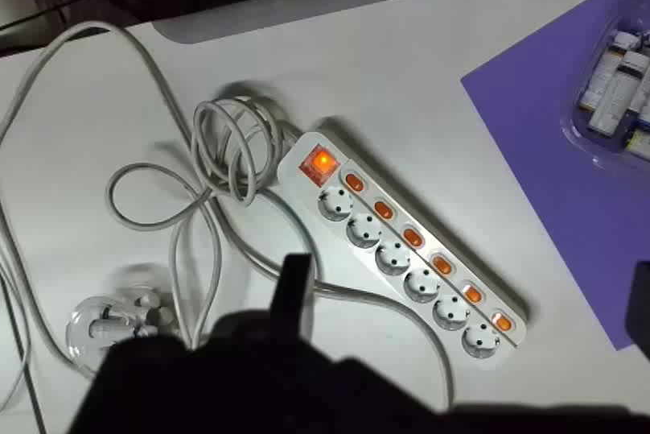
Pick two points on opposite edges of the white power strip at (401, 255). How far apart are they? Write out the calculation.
Physical size: about 31.7 cm
Edge pixels: (286, 154), (511, 352)
Size in pixels = sqrt((511 - 286)^2 + (352 - 154)^2) = 300 px
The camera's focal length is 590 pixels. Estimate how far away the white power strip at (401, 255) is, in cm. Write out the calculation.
Depth = focal length * physical size / size in pixels = 590 * 31.7 / 300 = 62.3 cm
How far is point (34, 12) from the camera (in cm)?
96.9
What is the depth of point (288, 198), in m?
0.68
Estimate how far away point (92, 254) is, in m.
0.77
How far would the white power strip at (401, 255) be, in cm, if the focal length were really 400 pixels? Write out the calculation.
Depth = focal length * physical size / size in pixels = 400 * 31.7 / 300 = 42.3 cm
